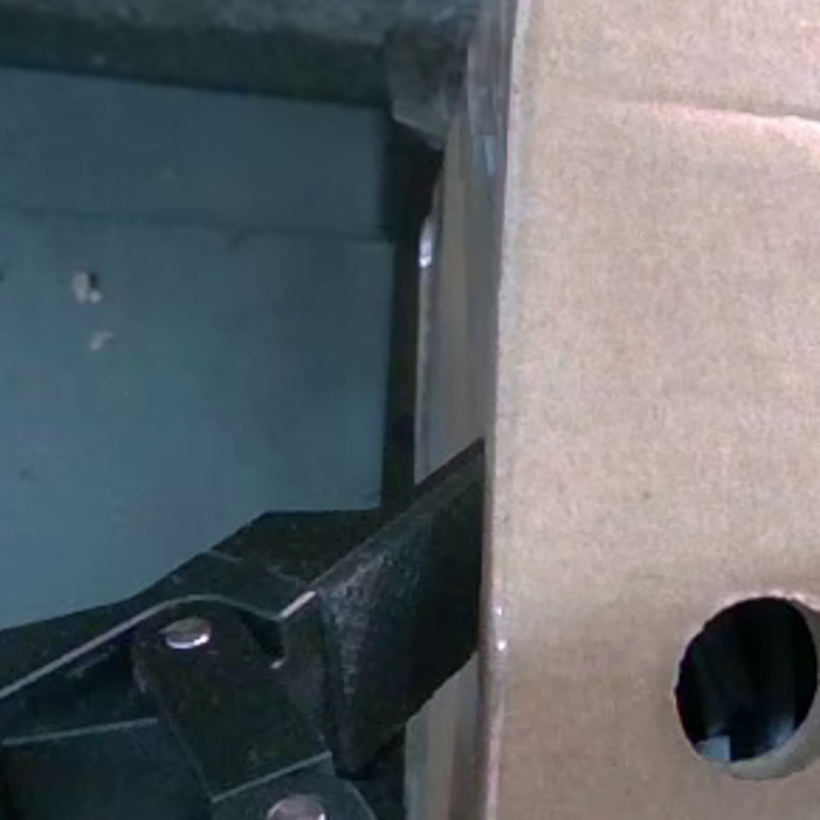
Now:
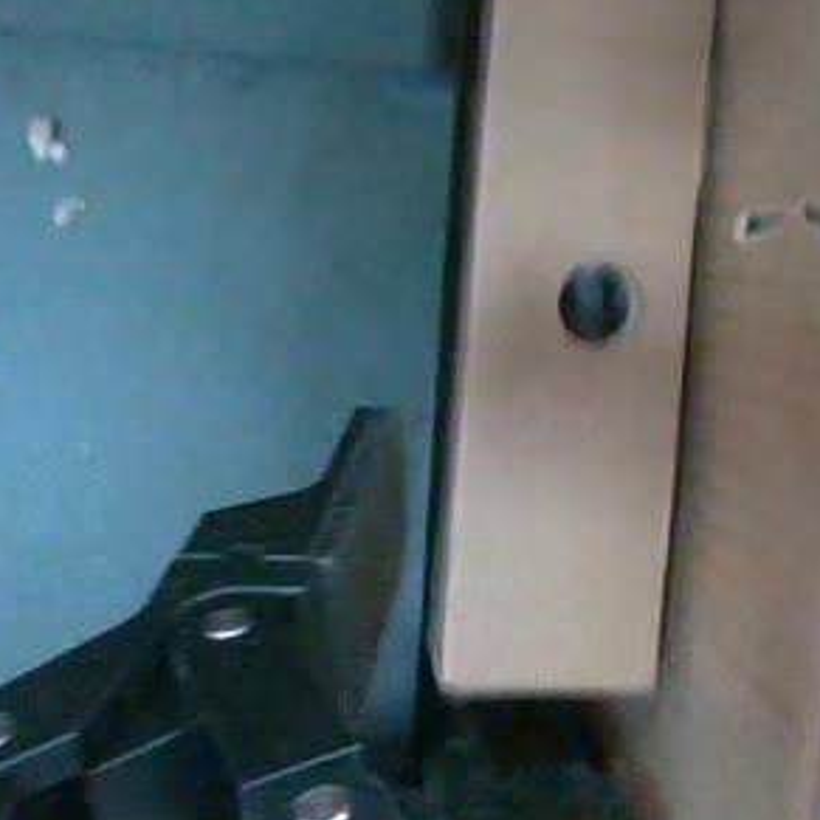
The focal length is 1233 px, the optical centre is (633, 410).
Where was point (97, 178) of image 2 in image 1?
[125, 315]
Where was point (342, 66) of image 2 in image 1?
[310, 231]
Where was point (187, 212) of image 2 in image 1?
[192, 340]
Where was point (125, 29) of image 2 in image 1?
[150, 209]
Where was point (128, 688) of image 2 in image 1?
on the gripper
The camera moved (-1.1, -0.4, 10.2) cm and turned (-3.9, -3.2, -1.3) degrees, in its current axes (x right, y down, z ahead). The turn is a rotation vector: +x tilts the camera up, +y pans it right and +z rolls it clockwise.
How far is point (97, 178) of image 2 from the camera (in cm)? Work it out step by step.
Match in image 1: (125, 315)
Lens distortion: small
With the camera's turn undone = (125, 315) rotated by (3.9, 3.2, 1.3) degrees = (203, 222)
Shift in x = 203 - 97 = 106 px
Pixels from centre = 203 - 633 = -430 px
Depth = (focal length · move right - pixels from centre · move ahead) / shift = (1233 · (-1.1) - (-430) · 10.2) / 106 = (-1356.3 - (-4386)) / 106 = 3029.7 / 106 = 28.6 cm
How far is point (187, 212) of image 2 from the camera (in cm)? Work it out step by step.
Match in image 1: (192, 340)
Lens distortion: small
With the camera's turn undone = (192, 340) rotated by (3.9, 3.2, 1.3) degrees = (268, 248)
Shift in x = 268 - 187 = 81 px
Pixels from centre = 268 - 633 = -365 px
Depth = (focal length · move right - pixels from centre · move ahead) / shift = (1233 · (-1.1) - (-365) · 10.2) / 81 = (-1356.3 - (-3723)) / 81 = 2366.7 / 81 = 29.2 cm
